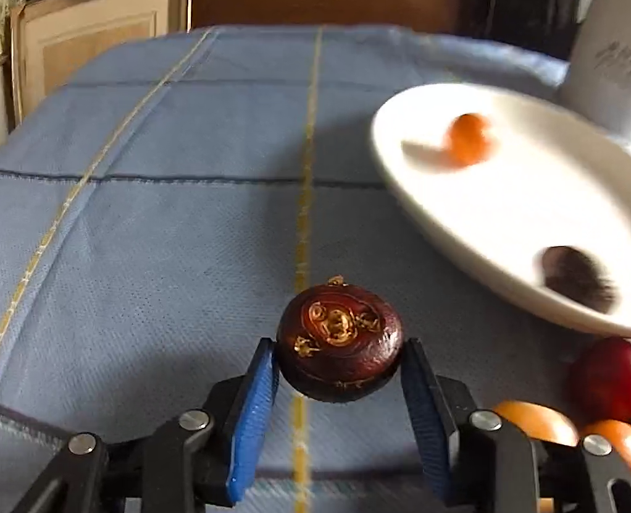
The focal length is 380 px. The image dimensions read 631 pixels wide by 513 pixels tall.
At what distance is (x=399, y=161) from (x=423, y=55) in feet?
1.045

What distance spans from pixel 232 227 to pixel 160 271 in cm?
4.6

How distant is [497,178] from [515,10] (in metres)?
1.004

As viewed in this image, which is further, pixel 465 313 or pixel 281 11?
pixel 281 11

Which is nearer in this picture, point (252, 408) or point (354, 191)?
point (252, 408)

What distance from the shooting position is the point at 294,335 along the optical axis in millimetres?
112

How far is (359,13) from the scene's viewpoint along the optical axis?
3.080ft

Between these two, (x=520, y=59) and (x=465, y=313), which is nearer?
(x=465, y=313)

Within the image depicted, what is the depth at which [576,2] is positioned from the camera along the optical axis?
29.78 inches

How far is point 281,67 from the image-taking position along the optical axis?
1.217ft

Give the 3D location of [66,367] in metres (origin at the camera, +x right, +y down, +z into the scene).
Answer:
(-0.113, 0.049, 0.139)

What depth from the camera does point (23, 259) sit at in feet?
0.579

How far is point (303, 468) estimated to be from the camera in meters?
0.122

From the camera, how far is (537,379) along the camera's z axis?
145 mm

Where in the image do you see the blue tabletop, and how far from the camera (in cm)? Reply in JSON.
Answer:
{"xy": [128, 251], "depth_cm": 18.7}

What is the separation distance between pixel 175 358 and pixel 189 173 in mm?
130

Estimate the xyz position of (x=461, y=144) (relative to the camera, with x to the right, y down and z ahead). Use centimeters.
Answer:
(9.8, -7.6, 23.4)

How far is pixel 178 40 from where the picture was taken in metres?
0.444
